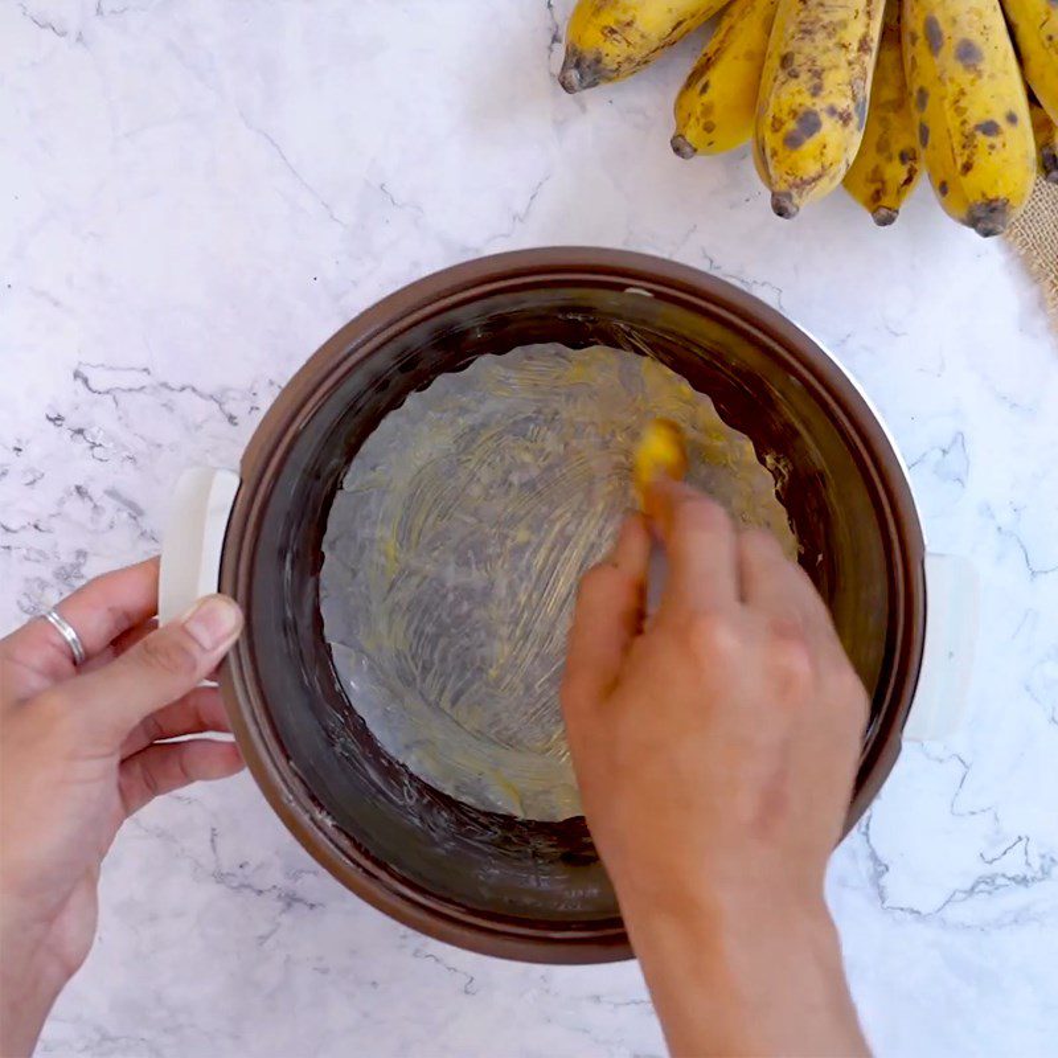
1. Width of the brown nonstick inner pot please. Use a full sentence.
The width across the brown nonstick inner pot works out to 25 centimeters.
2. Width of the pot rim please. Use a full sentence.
The width across the pot rim works out to 24 centimeters.
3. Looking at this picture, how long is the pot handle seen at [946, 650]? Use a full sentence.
The maximum extent of the pot handle seen at [946, 650] is roughly 6 centimeters.
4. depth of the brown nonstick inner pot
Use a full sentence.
Seen from the camera, the brown nonstick inner pot lies at a depth of 59 centimeters.
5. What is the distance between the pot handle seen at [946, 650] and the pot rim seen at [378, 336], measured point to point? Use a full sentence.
The segment joining the pot handle seen at [946, 650] and the pot rim seen at [378, 336] has a length of 22 centimeters.
